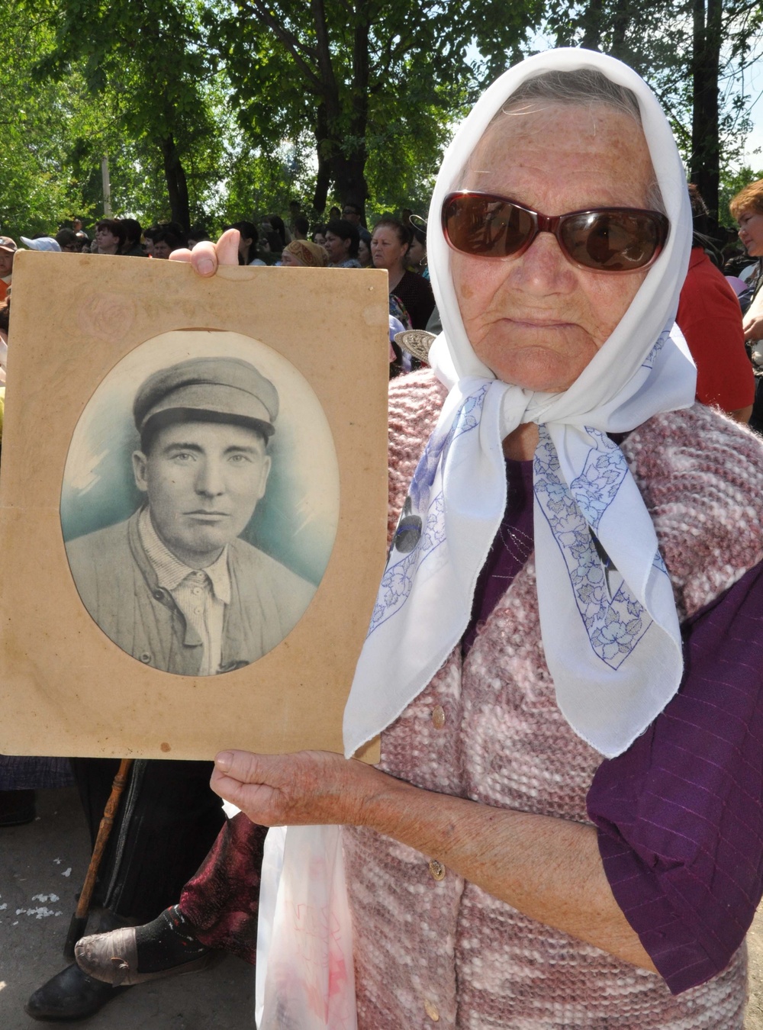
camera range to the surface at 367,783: 35 inches
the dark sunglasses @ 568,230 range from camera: 34 inches
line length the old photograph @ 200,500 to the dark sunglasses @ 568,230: 12 inches
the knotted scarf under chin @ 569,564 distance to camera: 34 inches
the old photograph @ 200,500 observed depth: 36 inches
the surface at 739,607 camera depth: 32 inches
